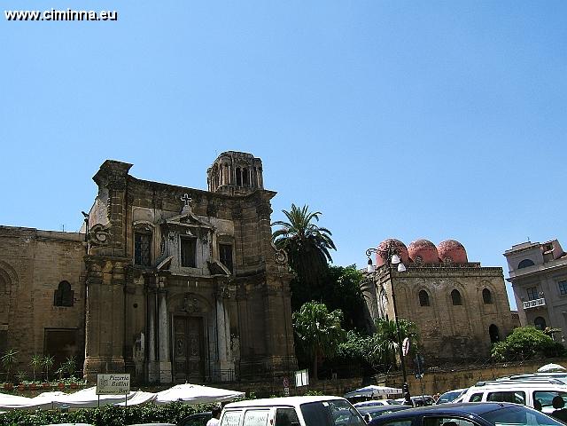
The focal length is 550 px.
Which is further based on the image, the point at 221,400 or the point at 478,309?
the point at 478,309

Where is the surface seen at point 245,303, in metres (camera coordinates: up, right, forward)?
(-4.82, -2.02, 29.47)

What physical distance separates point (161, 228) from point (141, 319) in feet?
15.6

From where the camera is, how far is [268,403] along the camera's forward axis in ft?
26.8

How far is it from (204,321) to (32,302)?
32.7 ft

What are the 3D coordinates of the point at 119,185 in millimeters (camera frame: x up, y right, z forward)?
(1322, -8039, 26875)

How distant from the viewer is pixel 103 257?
25.1 meters

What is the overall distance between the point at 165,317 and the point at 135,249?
3.70 m

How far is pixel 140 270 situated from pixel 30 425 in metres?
10.4

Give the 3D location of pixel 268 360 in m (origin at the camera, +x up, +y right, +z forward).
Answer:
(-7.48, -0.74, 27.84)

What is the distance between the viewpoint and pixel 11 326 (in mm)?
29031

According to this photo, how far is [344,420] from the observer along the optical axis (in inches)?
314

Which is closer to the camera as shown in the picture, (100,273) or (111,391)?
(111,391)

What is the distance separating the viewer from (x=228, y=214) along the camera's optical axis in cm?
3089

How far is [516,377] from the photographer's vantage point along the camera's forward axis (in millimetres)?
14805

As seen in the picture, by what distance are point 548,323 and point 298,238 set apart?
24774 millimetres

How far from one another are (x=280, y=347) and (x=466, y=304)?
25.1 metres

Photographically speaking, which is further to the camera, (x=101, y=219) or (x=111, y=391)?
(x=101, y=219)

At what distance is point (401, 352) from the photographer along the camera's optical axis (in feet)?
80.1

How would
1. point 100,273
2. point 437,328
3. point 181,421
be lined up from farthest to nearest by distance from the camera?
point 437,328, point 100,273, point 181,421

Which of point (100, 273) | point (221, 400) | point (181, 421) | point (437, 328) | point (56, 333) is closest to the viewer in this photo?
point (181, 421)

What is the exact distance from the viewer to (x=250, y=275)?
29.7 metres

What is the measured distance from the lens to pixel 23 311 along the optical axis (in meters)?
29.7
